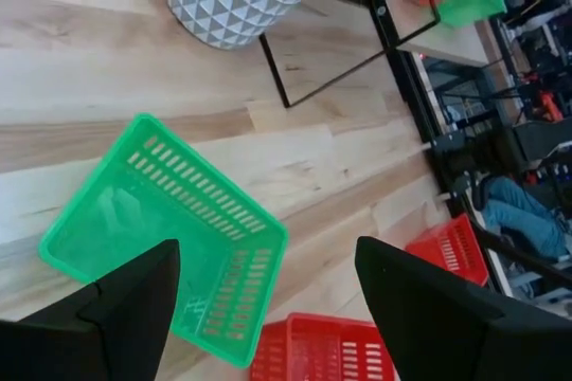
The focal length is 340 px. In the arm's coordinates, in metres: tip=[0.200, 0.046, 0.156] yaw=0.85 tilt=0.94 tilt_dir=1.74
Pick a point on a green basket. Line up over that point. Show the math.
Green basket: pixel (154, 196)
Going straight down, the gripper lands at: (88, 284)
Offset right in the picture ~ 0.042 m
Offset up in the picture ~ 0.073 m
Picture right, in the arm's axes = (cos(yaw), sin(yaw)) = (cos(0.85), sin(0.85)) = (0.660, 0.751)
Picture up, in the arm's axes = (-sin(yaw), cos(yaw)) = (-0.751, 0.660)
Move = offset right * picture right + offset up * picture up = 0.042 * (0.660, 0.751) + 0.073 * (-0.751, 0.660) = (-0.027, 0.080) m
New position = tip + move = (0.200, 0.046) + (-0.027, 0.080) = (0.173, 0.126) m
Distance to move = sqrt((-0.027)**2 + 0.080**2) = 0.084 m
Lined up already (within 0.02 m)? 0.084 >= 0.02, so no
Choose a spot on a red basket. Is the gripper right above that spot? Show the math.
Red basket: pixel (316, 348)
Going straight down, the gripper lands at: (88, 284)
Offset right in the picture ~ 0.230 m
Offset up in the picture ~ -0.054 m
Picture right, in the arm's axes = (cos(yaw), sin(yaw)) = (cos(0.85), sin(0.85)) = (0.660, 0.751)
Picture up, in the arm's axes = (-sin(yaw), cos(yaw)) = (-0.751, 0.660)
Move = offset right * picture right + offset up * picture up = 0.230 * (0.660, 0.751) + (-0.054) * (-0.751, 0.660) = (0.192, 0.137) m
New position = tip + move = (0.200, 0.046) + (0.192, 0.137) = (0.392, 0.183) m
Distance to move = sqrt(0.192**2 + 0.137**2) = 0.236 m
Lined up (within 0.02 m)? 0.236 >= 0.02, so no
